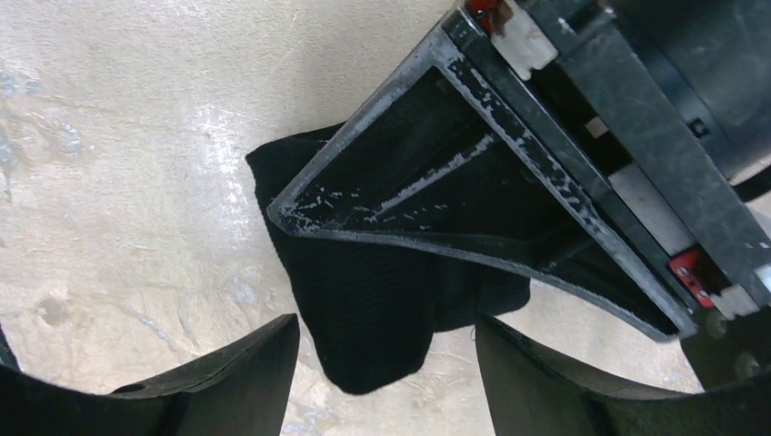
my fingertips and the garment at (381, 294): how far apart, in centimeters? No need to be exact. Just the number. 1
